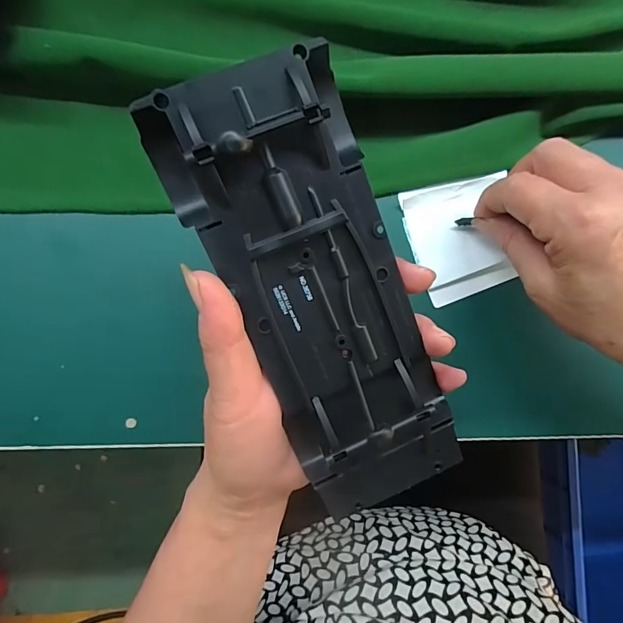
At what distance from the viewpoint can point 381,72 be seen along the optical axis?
22.8 centimetres

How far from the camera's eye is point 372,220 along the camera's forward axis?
0.166 m

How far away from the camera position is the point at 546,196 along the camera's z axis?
181 mm

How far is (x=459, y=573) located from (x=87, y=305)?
1.013 feet

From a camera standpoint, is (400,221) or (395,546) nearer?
(400,221)

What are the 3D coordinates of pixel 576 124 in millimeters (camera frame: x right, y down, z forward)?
(167, -118, 250)

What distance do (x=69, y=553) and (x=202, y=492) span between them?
102.1 cm

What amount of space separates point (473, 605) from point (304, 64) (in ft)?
1.058

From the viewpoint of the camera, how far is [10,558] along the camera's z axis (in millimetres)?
914

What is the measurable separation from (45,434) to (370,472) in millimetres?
177

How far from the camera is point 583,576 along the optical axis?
66.8 centimetres

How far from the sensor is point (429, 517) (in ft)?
1.189

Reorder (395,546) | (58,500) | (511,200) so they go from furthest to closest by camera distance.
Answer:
(58,500)
(395,546)
(511,200)

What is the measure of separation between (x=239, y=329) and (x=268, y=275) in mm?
24

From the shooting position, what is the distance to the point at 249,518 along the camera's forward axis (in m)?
0.208

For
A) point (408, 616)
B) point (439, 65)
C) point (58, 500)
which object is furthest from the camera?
point (58, 500)

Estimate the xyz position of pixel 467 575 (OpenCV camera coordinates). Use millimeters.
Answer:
(113, 190, 282)

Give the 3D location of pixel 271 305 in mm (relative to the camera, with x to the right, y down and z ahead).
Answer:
(-15, -2, 166)

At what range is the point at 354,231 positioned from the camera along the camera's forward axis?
0.543 ft

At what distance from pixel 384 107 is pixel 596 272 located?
0.144 metres

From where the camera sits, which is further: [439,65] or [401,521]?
[401,521]

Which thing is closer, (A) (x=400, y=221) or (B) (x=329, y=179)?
(B) (x=329, y=179)

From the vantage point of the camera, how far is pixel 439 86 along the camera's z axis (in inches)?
9.18
